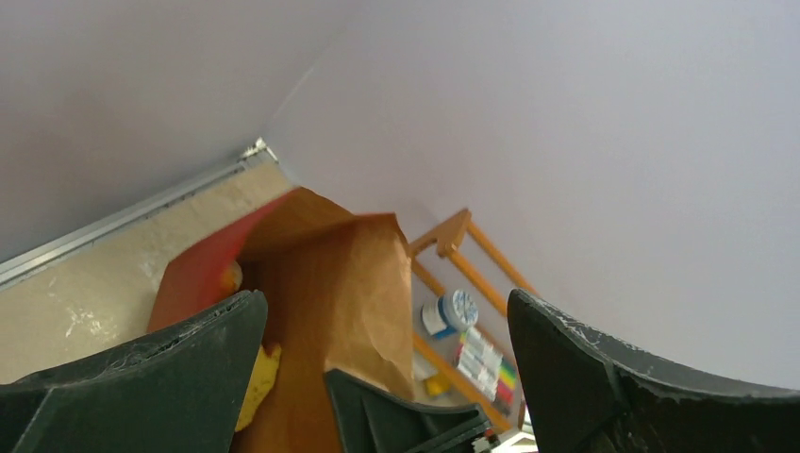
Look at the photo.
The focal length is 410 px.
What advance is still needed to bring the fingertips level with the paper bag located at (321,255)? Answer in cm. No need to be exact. 14 centimetres.
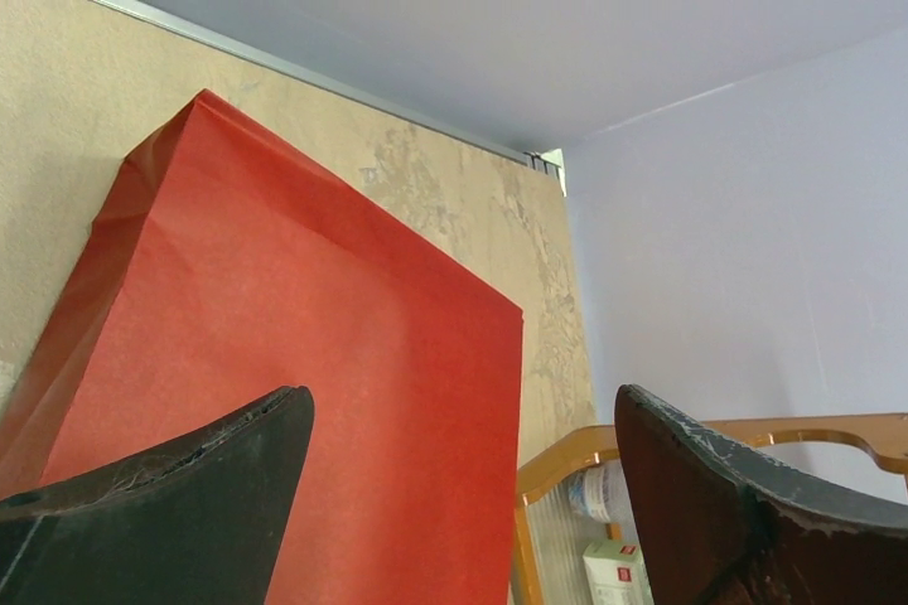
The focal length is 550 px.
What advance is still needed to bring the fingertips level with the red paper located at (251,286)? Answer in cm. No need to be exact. 7 centimetres.
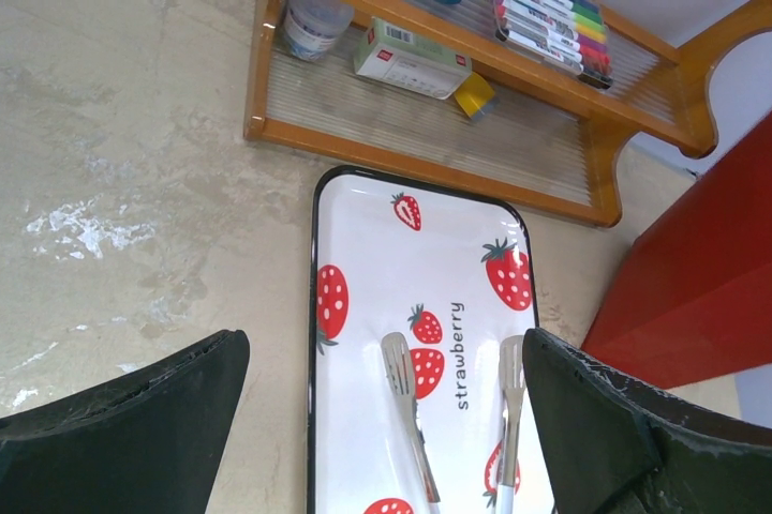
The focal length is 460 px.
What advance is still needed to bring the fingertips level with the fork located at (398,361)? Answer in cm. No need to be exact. 14 centimetres.
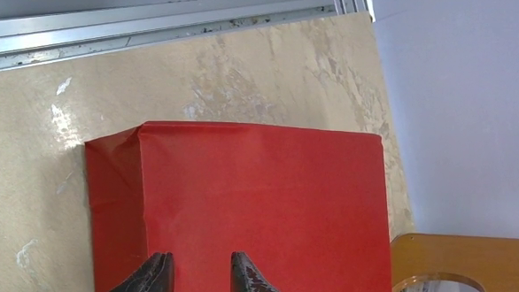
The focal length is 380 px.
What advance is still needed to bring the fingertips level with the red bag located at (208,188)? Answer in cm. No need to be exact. 7 centimetres.
